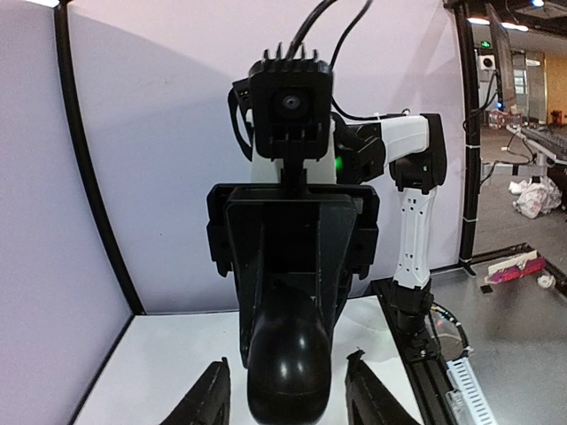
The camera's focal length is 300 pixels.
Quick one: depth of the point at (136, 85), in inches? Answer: Around 25.4 inches
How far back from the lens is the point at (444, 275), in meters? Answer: Around 0.752 meters
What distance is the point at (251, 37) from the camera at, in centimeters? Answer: Around 60.3 centimeters
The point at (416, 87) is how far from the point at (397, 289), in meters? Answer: Around 0.464 meters
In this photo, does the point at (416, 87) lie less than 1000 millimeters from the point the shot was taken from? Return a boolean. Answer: True
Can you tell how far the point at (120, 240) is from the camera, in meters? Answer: Around 0.801 meters
